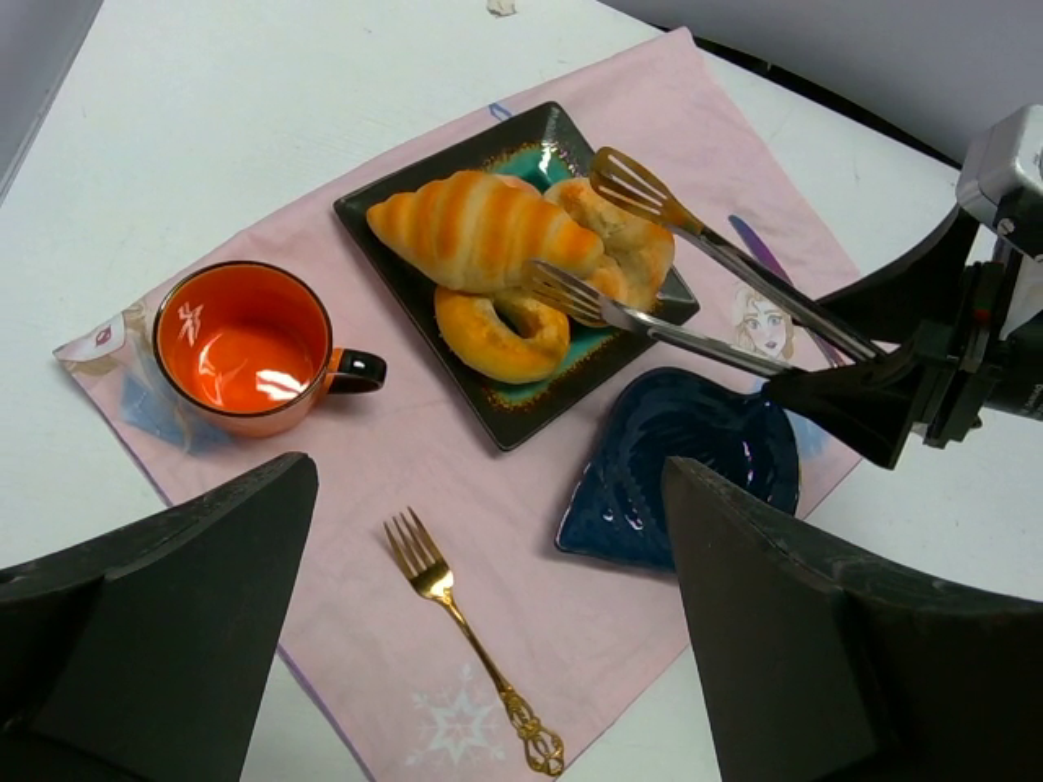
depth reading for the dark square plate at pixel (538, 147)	49 centimetres
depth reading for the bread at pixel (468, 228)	39 centimetres
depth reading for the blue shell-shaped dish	47 centimetres
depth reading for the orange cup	41 centimetres
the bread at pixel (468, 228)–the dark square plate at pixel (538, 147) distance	15 centimetres
